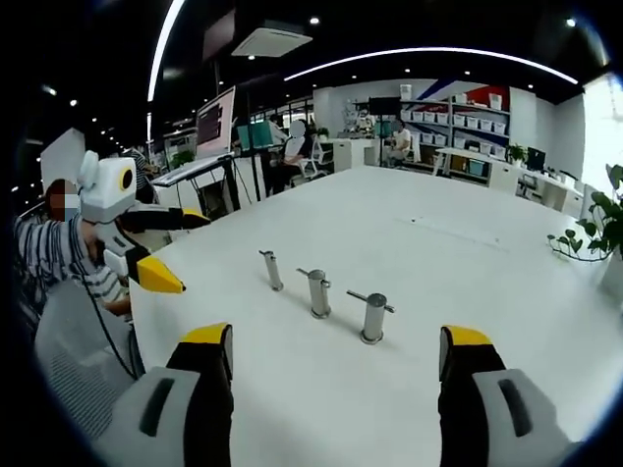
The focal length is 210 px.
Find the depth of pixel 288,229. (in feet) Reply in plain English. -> The range from the camera to pixel 288,229 is 1.6 feet.
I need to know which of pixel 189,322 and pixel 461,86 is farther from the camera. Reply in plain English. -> Of the two, pixel 189,322 and pixel 461,86, the farther is pixel 461,86.
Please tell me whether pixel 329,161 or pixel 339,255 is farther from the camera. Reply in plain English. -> From the camera's viewpoint, the farther of pixel 329,161 and pixel 339,255 is pixel 329,161.
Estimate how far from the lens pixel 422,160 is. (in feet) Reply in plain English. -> Pixel 422,160 appears at a camera distance of 13.9 feet.
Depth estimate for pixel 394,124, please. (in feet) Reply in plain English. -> From the lens, pixel 394,124 is about 13.3 feet away.
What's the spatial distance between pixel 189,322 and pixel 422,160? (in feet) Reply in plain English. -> Going straight from pixel 189,322 to pixel 422,160 covers 17.1 feet.
